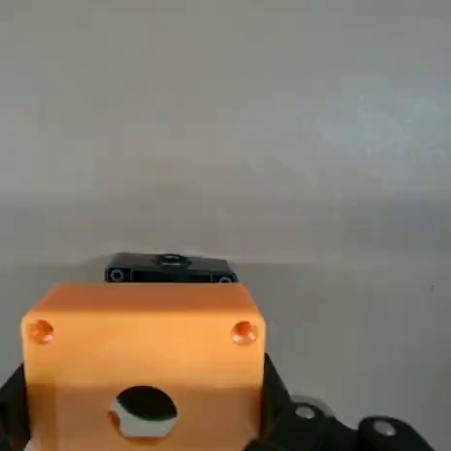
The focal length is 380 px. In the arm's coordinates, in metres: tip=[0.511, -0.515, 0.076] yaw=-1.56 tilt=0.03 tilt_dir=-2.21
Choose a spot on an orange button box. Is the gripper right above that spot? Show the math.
Orange button box: pixel (143, 361)
Where the gripper would land: (152, 361)
Offset right in the picture ~ 0.000 m
Offset up in the picture ~ 0.018 m
Picture right, in the arm's axes = (cos(yaw), sin(yaw)) = (cos(-1.56), sin(-1.56)) = (0.011, -1.000)
Picture up, in the arm's axes = (-sin(yaw), cos(yaw)) = (1.000, 0.011)
Move = offset right * picture right + offset up * picture up = 0.000 * (0.011, -1.000) + 0.018 * (1.000, 0.011) = (0.018, 0.000) m
New position = tip + move = (0.511, -0.515) + (0.018, 0.000) = (0.529, -0.515) m
Distance to move = sqrt(0.018**2 + 0.000**2) = 0.018 m
Lined up (within 0.02 m)? 0.018 < 0.02, so yes
